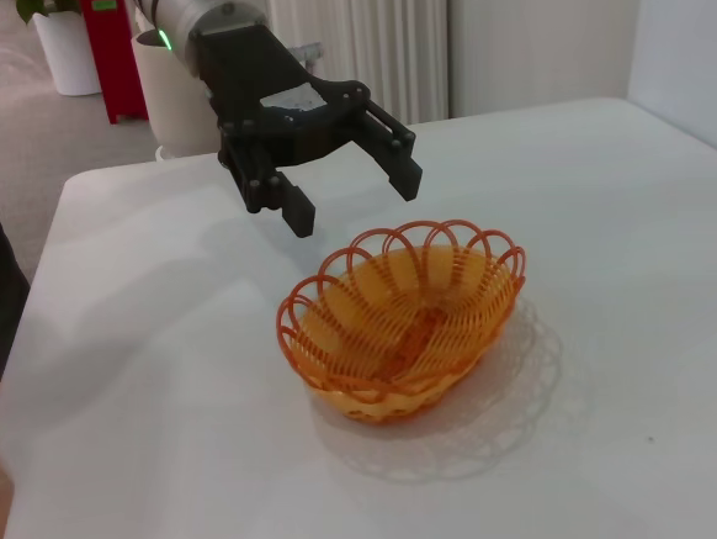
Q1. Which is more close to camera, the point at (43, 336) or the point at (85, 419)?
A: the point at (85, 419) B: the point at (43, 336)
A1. A

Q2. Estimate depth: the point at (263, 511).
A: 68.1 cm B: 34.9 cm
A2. B

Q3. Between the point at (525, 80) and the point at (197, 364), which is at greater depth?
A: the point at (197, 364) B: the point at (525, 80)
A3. B

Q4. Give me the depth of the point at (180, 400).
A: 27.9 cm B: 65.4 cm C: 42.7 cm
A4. C

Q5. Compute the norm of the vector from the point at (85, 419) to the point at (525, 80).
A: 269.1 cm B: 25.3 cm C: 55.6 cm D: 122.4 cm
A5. D

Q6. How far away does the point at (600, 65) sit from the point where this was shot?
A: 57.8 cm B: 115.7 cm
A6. B

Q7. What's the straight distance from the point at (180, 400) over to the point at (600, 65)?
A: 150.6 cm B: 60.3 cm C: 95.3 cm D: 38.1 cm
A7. C

